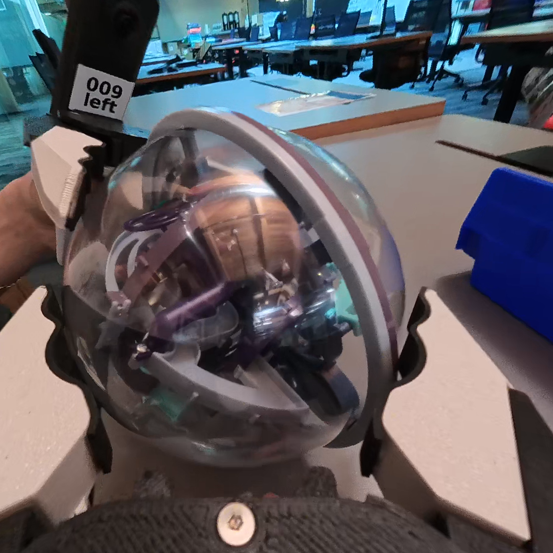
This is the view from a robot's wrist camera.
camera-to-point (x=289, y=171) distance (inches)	3.6
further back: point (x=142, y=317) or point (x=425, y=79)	point (x=425, y=79)
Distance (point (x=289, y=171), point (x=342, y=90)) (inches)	45.6
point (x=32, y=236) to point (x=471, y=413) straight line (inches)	12.0
